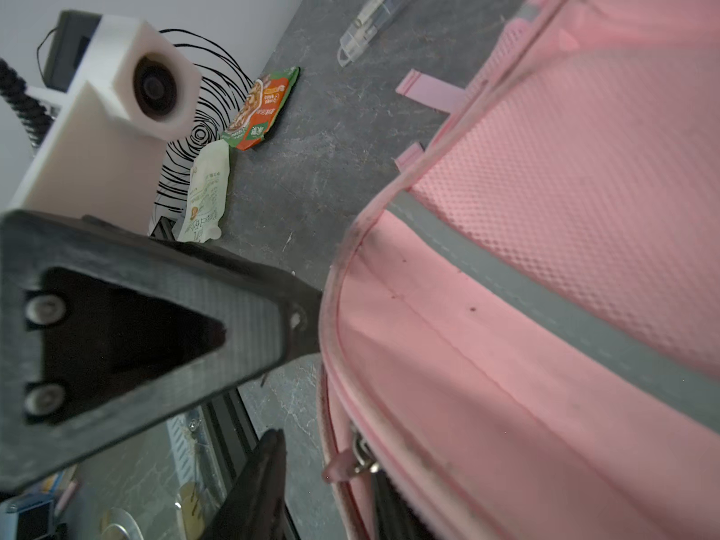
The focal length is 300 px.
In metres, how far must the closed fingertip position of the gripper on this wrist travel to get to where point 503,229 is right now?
0.083

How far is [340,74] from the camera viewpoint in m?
0.395

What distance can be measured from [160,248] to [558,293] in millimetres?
108

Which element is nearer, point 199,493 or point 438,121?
point 438,121

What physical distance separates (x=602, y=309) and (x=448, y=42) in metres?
0.314

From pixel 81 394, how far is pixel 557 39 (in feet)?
0.633

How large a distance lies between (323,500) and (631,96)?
28.5 centimetres

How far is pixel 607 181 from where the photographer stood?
9.1 cm

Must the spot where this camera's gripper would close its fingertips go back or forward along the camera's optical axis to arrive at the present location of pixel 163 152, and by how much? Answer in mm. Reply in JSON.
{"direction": "forward", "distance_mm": 28}

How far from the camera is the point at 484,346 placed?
0.093m

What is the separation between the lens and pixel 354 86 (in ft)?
1.219

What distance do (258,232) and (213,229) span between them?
102mm

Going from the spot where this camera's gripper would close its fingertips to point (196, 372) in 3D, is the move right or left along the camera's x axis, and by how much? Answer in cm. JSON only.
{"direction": "left", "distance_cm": 2.6}

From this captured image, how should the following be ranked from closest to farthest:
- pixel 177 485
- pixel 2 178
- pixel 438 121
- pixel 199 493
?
pixel 438 121 → pixel 199 493 → pixel 177 485 → pixel 2 178

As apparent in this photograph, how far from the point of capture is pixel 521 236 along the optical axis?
9.5 cm

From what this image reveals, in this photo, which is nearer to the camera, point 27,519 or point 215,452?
point 215,452

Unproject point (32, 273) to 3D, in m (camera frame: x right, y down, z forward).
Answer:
(-0.080, 0.001, 0.064)

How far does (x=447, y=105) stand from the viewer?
0.285 metres

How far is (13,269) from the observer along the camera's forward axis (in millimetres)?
63

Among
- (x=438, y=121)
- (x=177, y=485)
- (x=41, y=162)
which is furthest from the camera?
(x=177, y=485)

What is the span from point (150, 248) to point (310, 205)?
0.953 ft

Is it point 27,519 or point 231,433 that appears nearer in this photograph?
point 231,433

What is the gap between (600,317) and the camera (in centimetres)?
8.5

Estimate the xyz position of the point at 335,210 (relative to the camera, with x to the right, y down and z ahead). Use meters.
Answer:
(-0.029, -0.061, 0.328)

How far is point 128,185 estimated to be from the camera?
112 mm

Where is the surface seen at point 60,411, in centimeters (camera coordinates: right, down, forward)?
(-7.8, 3.5, 7.0)

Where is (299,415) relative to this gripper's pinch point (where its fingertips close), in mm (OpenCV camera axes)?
(-46, 77, 183)
